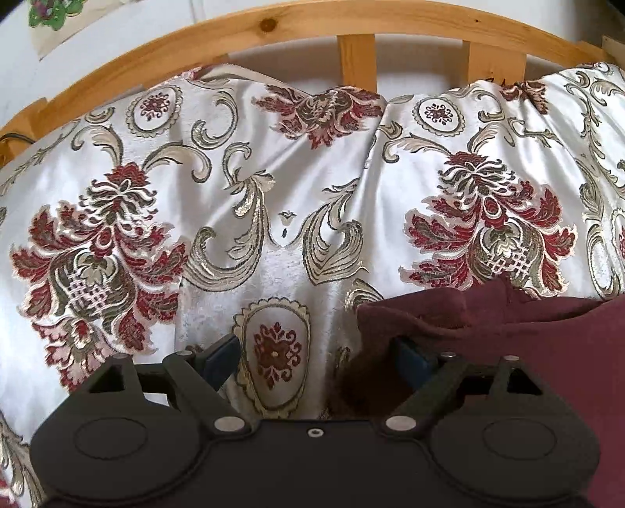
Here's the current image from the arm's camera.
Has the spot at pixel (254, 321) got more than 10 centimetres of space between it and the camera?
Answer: Yes.
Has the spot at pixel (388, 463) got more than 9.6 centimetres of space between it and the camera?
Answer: No.
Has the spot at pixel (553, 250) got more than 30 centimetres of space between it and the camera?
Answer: No.
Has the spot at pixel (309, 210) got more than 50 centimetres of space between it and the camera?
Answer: No.
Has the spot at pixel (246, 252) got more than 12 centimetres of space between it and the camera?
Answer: Yes.
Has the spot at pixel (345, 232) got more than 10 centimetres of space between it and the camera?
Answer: Yes.
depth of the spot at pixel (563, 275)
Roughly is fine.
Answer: 18 centimetres.
